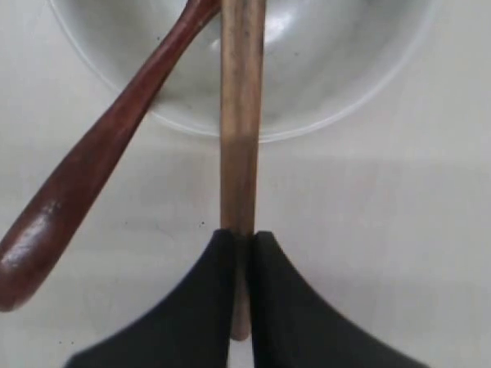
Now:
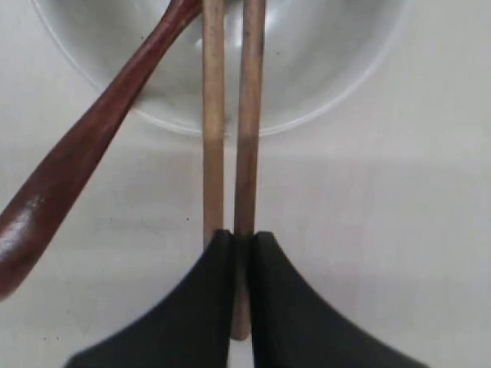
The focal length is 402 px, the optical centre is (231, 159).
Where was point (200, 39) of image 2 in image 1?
[217, 40]
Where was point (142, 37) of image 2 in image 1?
[159, 37]
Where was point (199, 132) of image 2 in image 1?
[215, 134]
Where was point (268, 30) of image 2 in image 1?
[285, 31]
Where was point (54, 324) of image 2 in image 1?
[68, 327]
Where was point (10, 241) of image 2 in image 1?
[25, 247]
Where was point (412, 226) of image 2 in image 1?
[433, 232]
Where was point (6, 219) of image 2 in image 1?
[21, 225]
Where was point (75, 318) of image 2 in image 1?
[89, 322]
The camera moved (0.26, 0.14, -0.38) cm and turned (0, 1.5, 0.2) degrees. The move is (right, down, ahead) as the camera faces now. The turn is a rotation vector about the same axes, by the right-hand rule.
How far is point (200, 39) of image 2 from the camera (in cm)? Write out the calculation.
In image 1: (217, 40)
Lens distortion: small
With the camera's turn undone = (217, 40) rotated by (0, -1.5, -0.2) degrees = (206, 40)
Shift in x = 206 - 200 = 6 px, too small to triangulate
Estimated depth ≈ 18.0 cm
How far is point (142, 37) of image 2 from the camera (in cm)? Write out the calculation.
In image 1: (159, 37)
Lens distortion: small
With the camera's turn undone = (159, 37) rotated by (0, -1.5, -0.2) degrees = (148, 37)
Shift in x = 148 - 142 = 6 px, too small to triangulate
Estimated depth ≈ 17.3 cm
